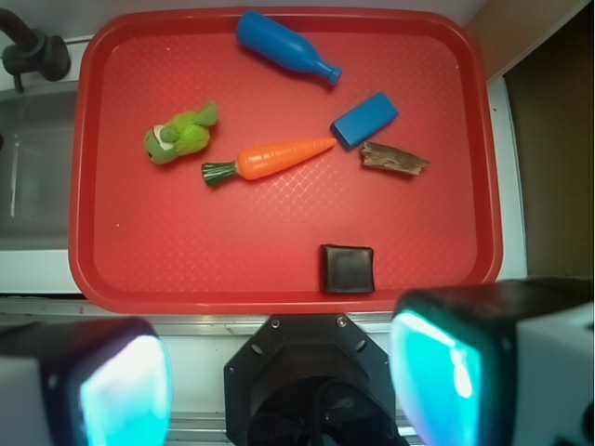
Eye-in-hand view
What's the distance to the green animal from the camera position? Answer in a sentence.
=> The estimated depth of the green animal from the camera is 10.3 inches.
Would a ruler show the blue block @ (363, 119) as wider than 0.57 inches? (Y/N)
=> Y.
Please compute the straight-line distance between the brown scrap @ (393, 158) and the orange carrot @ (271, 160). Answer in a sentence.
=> Measured in 3D, the distance from the brown scrap to the orange carrot is 4.5 inches.
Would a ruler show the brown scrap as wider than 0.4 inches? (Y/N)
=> Y.
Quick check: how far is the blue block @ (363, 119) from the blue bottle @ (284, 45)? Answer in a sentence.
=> A straight line from the blue block @ (363, 119) to the blue bottle would be 4.0 inches long.
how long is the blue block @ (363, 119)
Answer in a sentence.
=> Physically, the blue block @ (363, 119) is about 2.5 inches in length.
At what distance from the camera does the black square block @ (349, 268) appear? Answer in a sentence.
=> The z-distance from the camera to the black square block @ (349, 268) is 10.5 inches.
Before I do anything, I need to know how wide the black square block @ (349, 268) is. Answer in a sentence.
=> To fit around the black square block @ (349, 268), the fingers should spread 1.7 inches.
